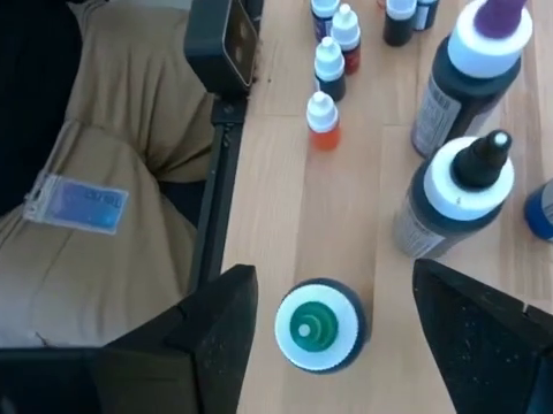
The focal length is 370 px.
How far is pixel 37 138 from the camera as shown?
18.26 inches

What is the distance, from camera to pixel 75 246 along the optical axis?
0.46m

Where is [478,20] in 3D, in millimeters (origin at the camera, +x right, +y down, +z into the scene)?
(74, -69, 131)

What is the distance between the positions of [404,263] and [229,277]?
0.468 ft

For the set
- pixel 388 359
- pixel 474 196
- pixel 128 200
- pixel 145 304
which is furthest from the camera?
pixel 128 200

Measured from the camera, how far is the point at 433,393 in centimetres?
18.4

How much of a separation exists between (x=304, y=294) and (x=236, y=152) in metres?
0.14

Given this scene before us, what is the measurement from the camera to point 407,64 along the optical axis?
240 millimetres

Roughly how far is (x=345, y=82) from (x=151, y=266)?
32.9 centimetres

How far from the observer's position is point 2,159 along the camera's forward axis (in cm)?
43.6

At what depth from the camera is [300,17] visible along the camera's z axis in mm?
268

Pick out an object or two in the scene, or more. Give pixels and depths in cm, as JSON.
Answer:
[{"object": "green-tipped bottle", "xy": [320, 326], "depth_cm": 12.1}, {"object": "dark frame rail", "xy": [219, 137], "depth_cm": 25.2}]

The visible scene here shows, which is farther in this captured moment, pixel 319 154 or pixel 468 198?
pixel 319 154

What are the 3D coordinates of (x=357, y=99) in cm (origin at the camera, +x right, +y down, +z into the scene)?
(5.3, -7.0, 24.0)

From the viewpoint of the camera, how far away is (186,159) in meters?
0.61

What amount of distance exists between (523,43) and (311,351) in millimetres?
133

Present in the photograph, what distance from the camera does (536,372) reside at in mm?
56

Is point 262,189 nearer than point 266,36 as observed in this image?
Yes
